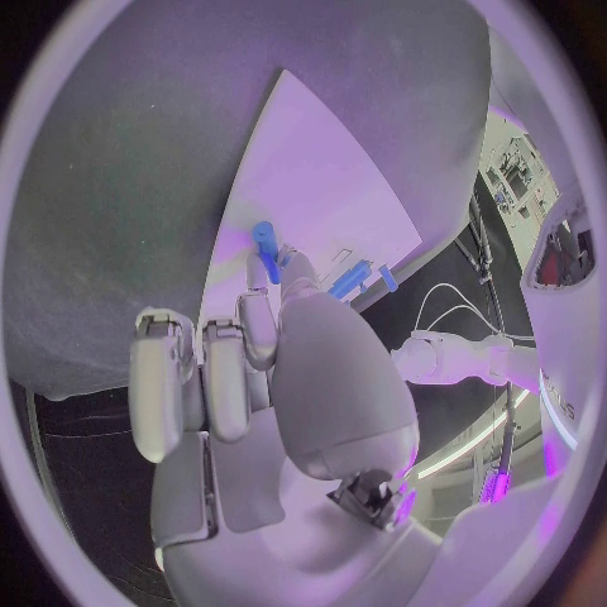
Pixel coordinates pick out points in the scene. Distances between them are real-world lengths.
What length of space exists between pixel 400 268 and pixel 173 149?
493 millimetres

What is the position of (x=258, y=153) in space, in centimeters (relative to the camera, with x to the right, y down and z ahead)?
(-1.9, -5.9, 7.0)

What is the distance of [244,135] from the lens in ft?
0.20

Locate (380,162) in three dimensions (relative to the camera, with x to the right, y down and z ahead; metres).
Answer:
(0.062, -0.085, 0.103)

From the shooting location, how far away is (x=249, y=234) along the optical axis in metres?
0.11

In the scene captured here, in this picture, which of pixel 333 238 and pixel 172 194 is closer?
pixel 172 194

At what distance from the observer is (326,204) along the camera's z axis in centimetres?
11.9

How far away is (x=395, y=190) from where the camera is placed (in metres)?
0.14

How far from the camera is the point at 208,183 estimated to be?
7.3cm

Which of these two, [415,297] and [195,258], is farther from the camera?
[415,297]

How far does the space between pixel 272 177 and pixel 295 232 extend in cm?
4.8

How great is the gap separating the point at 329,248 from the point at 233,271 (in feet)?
0.31

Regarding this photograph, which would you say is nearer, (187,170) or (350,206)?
(187,170)

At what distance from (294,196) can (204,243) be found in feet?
0.21

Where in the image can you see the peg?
(264, 249)

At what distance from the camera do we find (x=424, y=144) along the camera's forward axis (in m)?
0.10

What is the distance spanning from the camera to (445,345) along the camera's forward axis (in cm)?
31.7

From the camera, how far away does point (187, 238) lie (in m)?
0.09
